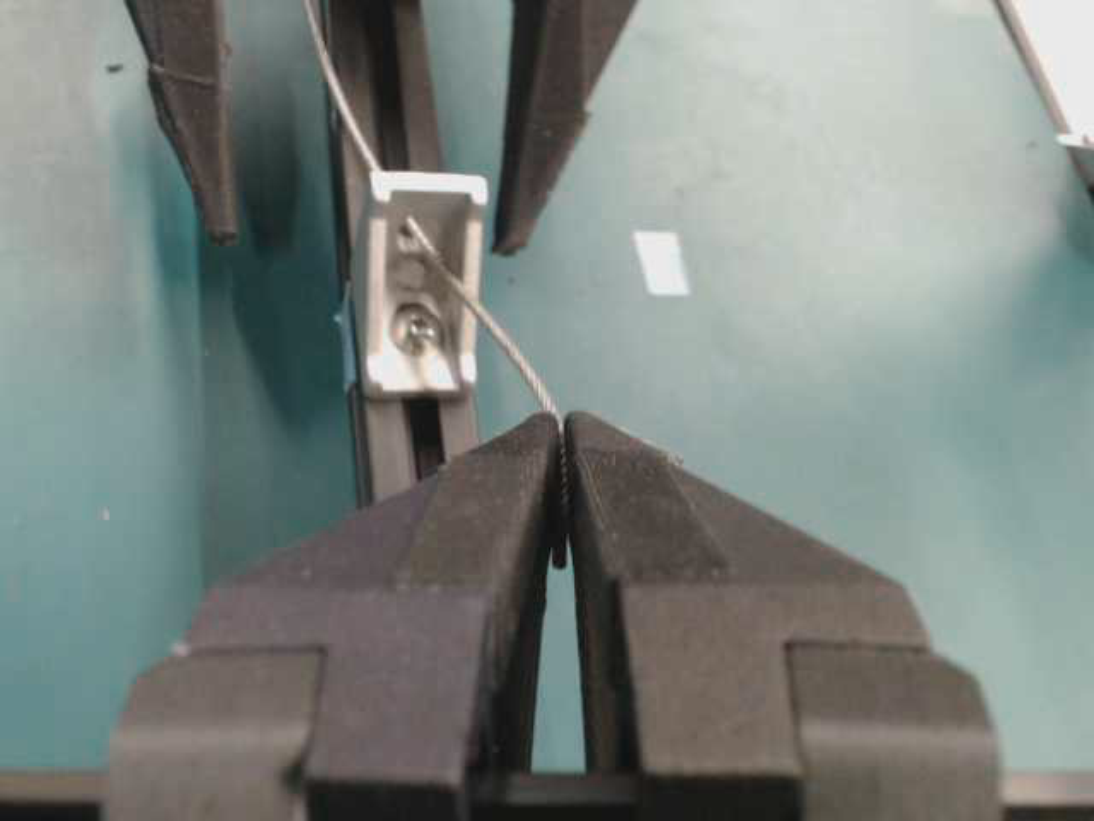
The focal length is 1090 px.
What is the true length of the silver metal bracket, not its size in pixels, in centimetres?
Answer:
3.7
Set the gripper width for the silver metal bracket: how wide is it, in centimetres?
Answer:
2.1
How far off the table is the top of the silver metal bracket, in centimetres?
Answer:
6.4
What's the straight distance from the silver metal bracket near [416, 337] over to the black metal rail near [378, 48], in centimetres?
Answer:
7.2
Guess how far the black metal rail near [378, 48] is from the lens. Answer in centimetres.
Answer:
22.3
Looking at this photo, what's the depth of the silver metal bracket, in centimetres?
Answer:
18.8
